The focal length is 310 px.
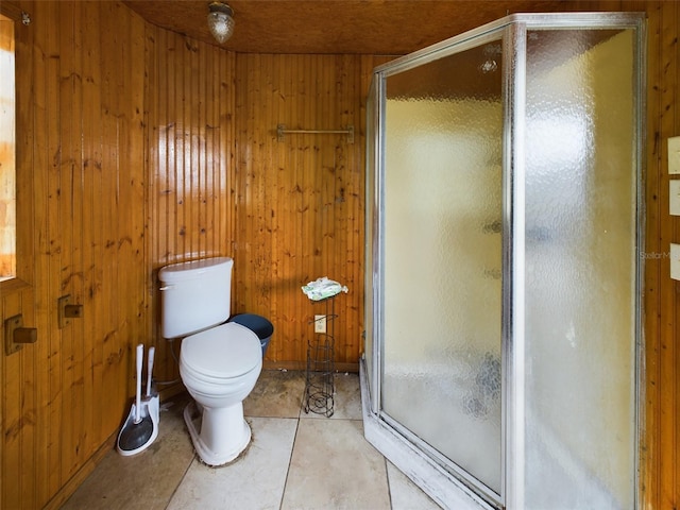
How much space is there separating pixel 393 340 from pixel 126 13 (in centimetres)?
213

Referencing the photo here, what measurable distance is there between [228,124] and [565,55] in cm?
188

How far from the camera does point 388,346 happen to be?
1.55 metres

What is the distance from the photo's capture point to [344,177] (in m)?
2.18

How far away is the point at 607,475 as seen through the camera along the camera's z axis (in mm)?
1111

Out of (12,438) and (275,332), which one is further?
(275,332)

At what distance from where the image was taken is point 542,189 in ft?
3.50

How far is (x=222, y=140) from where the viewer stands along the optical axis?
211 centimetres

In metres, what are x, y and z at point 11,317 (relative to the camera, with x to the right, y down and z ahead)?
(-1.05, 0.20, 0.99)

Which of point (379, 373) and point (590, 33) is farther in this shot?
point (379, 373)

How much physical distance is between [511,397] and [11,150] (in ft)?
6.03

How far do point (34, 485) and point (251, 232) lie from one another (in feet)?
5.08

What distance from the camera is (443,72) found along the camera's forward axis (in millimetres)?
1258

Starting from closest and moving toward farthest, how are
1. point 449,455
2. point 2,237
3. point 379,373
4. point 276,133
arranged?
1. point 2,237
2. point 449,455
3. point 379,373
4. point 276,133

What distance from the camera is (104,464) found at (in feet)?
4.61

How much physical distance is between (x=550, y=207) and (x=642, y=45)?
62cm

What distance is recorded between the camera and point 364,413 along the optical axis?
1654mm

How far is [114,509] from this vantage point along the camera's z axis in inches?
47.3

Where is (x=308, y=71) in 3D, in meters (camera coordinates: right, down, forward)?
(-0.22, -1.27, 2.14)

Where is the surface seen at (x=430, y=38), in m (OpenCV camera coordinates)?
(0.56, -1.33, 1.91)

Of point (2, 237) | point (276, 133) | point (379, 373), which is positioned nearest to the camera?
point (2, 237)

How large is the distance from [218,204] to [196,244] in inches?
12.4
